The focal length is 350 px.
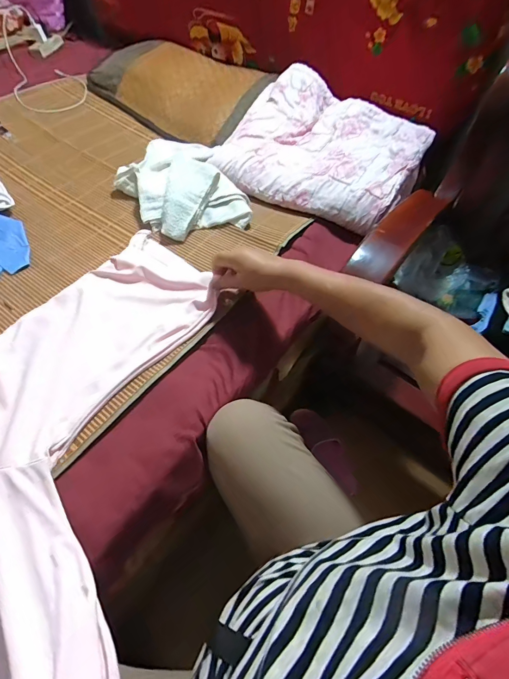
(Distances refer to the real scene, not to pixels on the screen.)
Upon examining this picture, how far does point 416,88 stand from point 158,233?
2.863 feet

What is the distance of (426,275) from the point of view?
2.834ft

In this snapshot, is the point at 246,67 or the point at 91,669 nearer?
the point at 91,669

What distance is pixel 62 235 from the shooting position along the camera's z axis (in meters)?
0.743

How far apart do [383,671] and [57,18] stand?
6.413ft

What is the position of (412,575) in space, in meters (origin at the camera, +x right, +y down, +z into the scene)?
(0.110, 0.164, 0.242)

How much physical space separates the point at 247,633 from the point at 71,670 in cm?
15.3

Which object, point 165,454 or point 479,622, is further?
point 165,454

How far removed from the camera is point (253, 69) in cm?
103.7

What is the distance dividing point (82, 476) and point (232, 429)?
20.3cm

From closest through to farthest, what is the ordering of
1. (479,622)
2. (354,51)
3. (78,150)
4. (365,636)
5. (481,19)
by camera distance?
(479,622), (365,636), (481,19), (78,150), (354,51)

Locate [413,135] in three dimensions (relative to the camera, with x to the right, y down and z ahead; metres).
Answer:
(0.373, -0.476, 0.815)

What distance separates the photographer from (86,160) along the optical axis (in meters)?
0.892

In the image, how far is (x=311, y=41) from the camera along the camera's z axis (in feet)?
4.365

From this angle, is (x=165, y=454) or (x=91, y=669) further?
(x=165, y=454)

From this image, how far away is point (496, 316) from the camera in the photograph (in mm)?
776

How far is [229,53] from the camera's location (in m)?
1.052

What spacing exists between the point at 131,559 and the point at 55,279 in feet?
1.666

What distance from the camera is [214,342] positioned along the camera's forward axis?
0.588m

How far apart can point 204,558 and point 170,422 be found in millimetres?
301

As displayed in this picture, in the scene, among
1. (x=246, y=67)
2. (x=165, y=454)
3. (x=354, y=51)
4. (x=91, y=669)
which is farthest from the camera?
(x=354, y=51)

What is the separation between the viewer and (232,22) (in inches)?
39.17

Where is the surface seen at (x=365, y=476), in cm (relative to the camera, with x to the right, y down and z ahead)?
(28.7, 35.6, 90.4)
